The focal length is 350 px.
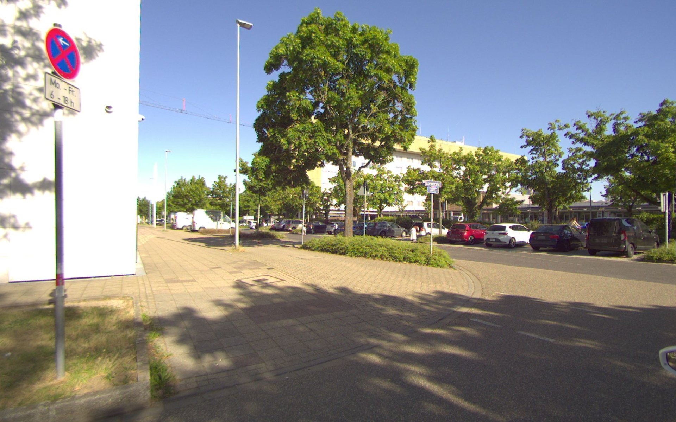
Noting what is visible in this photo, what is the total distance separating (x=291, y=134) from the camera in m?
12.8

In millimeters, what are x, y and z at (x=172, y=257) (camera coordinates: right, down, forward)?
(-5343, 1339, 11036)

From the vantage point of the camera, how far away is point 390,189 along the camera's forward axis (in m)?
45.3

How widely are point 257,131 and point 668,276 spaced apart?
15.0m

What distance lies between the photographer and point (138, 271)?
8440mm

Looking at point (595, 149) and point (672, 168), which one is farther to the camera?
point (595, 149)

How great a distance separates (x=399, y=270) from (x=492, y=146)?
29.2m

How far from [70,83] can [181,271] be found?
5.87 metres

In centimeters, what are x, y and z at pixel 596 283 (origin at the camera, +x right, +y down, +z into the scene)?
(607, 159, 822)

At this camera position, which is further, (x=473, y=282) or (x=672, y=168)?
(x=672, y=168)

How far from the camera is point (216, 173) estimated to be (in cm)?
3829

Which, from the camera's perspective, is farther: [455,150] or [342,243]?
[455,150]

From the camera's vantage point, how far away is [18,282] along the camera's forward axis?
7.00 metres

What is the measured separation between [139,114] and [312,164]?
8.58 metres

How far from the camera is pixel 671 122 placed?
1504cm

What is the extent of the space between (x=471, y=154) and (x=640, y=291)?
29809mm

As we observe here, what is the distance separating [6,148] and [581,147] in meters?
32.4

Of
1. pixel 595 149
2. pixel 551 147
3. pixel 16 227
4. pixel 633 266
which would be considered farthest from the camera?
pixel 551 147

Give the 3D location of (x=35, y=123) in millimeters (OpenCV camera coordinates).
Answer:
(-6632, -1883, 7535)

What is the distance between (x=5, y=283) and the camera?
22.4 feet

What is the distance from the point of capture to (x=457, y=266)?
35.4 ft

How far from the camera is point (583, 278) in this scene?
8.90 metres

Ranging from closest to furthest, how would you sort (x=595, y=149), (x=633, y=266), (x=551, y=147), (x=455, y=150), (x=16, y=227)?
(x=16, y=227) → (x=633, y=266) → (x=595, y=149) → (x=551, y=147) → (x=455, y=150)
